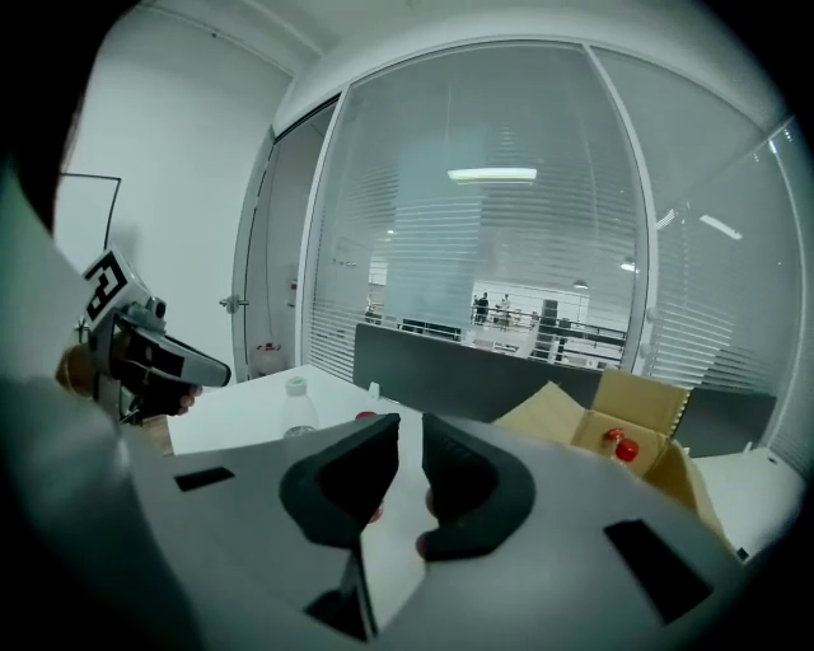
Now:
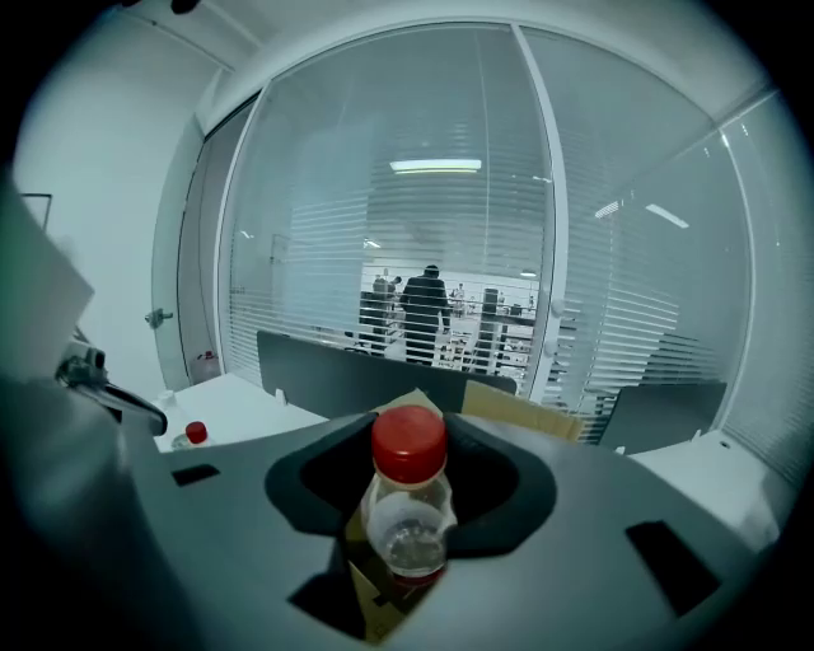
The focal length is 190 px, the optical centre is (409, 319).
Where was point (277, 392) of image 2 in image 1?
[372, 385]
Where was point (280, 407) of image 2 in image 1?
[372, 400]
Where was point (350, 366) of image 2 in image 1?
[464, 362]
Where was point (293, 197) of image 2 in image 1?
[394, 197]
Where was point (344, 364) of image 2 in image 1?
[457, 359]
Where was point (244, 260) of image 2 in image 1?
[334, 255]
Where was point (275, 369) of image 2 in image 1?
[373, 362]
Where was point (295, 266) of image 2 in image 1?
[398, 263]
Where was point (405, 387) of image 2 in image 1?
[520, 381]
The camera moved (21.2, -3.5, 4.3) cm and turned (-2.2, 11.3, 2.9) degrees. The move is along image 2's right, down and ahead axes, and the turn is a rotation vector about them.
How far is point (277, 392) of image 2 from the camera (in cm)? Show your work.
In image 1: (372, 385)
Lens distortion: too large to triangulate
Depth ~ 56.9 cm
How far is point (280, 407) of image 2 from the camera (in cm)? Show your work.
In image 1: (372, 400)
Lens distortion: too large to triangulate
Depth ~ 54.7 cm
